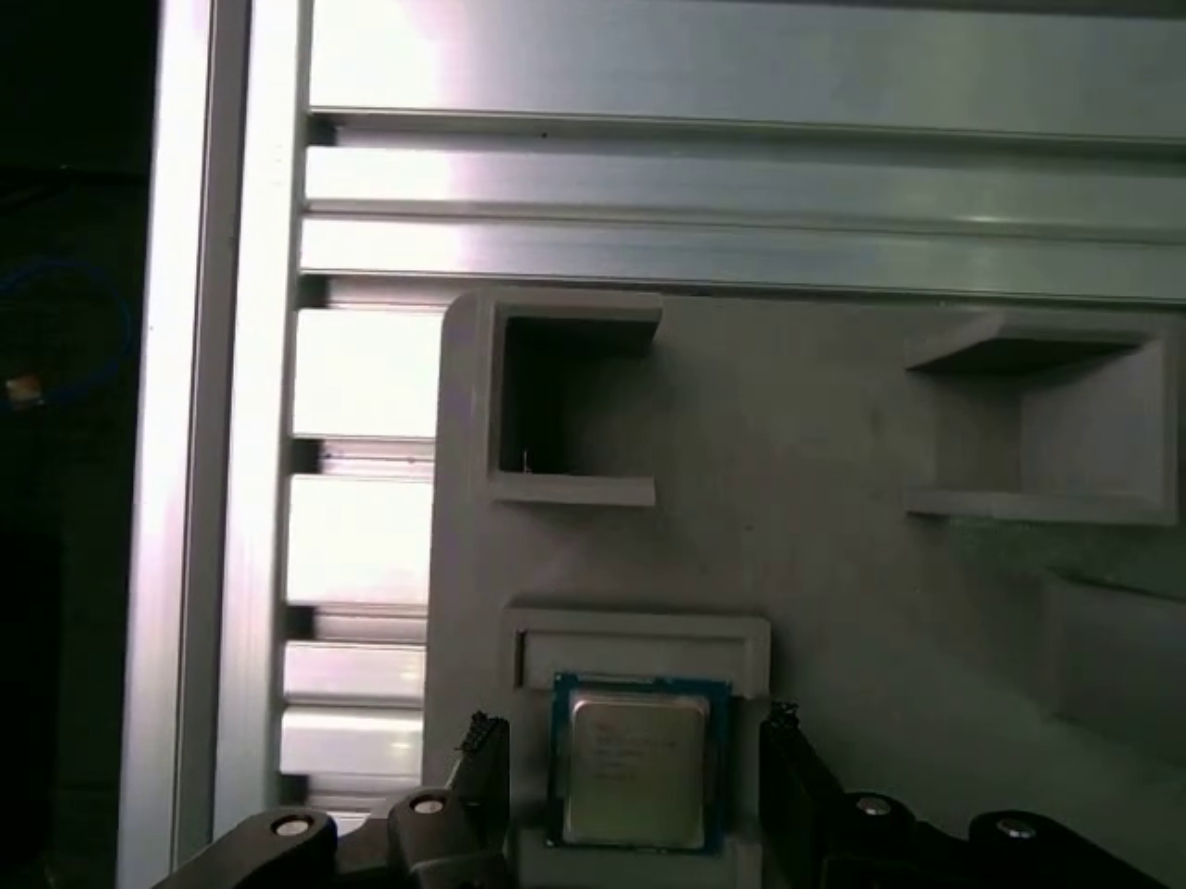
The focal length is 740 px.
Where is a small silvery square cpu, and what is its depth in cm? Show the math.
Location: (636, 776)
Endpoints: (552, 758), (722, 767)
Apparent size = sqrt((722 - 552)**2 + (767 - 758)**2) = 170 px
Physical size ~ 3.6 cm
Distance from the camera = focal length * physical size / apparent size = 740 * 3.6 / 170 = 15.7 cm
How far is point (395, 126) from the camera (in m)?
0.182
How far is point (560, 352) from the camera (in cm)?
16.6
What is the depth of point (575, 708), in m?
0.153
